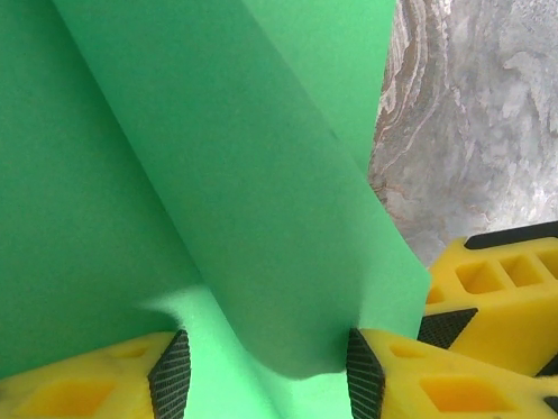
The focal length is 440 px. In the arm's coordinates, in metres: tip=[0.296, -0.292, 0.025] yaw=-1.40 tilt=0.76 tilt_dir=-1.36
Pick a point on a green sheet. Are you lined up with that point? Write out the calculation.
Green sheet: pixel (38, 239)
Where the gripper would land if it went straight down: (255, 344)
Gap right in the picture ≈ -0.035 m
Gap up in the picture ≈ 0.038 m
Picture right, in the arm's axes = (cos(yaw), sin(yaw)) = (cos(-1.40), sin(-1.40)) = (0.170, -0.985)
Picture up, in the arm's axes = (-sin(yaw), cos(yaw)) = (0.985, 0.170)
Move = gap right × picture right + gap up × picture up = -0.035 × (0.170, -0.985) + 0.038 × (0.985, 0.170) = (0.031, 0.041) m
Target = tip + move = (0.296, -0.292) + (0.031, 0.041) = (0.327, -0.251) m
Length of the move = √(0.031² + 0.041²) = 0.051 m
Lined up (within 0.02 m)? 0.051 ≥ 0.02, so no
